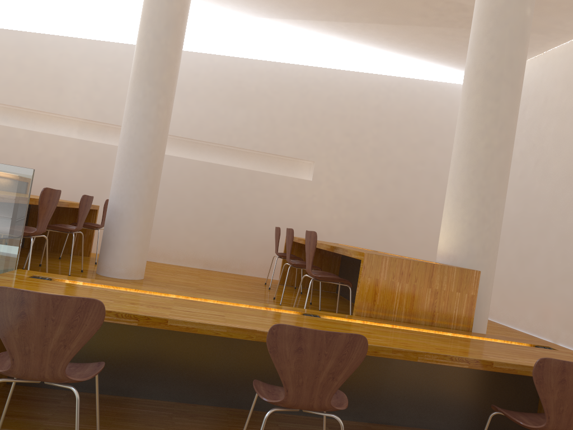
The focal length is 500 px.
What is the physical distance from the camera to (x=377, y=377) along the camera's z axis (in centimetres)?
293

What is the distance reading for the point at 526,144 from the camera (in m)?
5.83

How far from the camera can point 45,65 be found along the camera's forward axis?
617 centimetres

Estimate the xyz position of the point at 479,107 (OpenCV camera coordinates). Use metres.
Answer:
(1.41, -0.79, 3.62)

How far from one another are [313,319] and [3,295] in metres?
1.45

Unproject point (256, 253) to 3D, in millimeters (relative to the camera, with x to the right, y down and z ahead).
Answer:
(-395, 505, 6543)

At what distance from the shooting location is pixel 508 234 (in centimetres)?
588

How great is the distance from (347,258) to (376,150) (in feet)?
5.66

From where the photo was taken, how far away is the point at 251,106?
655 cm

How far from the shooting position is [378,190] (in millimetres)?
6798

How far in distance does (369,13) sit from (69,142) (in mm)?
3939

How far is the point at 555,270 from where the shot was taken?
5.00 metres

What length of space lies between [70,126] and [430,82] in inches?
192

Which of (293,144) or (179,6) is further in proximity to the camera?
(293,144)

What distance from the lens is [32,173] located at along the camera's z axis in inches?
106

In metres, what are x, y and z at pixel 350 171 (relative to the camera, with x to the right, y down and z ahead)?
(0.87, -0.59, 6.74)

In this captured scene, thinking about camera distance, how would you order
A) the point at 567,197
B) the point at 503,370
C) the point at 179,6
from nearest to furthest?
1. the point at 503,370
2. the point at 179,6
3. the point at 567,197

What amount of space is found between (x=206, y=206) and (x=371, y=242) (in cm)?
228

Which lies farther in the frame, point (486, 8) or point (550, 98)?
point (550, 98)

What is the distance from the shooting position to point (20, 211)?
2673mm

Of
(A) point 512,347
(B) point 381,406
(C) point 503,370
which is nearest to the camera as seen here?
(C) point 503,370

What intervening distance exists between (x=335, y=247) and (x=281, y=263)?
2480 mm

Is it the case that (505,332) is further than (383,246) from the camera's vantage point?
No
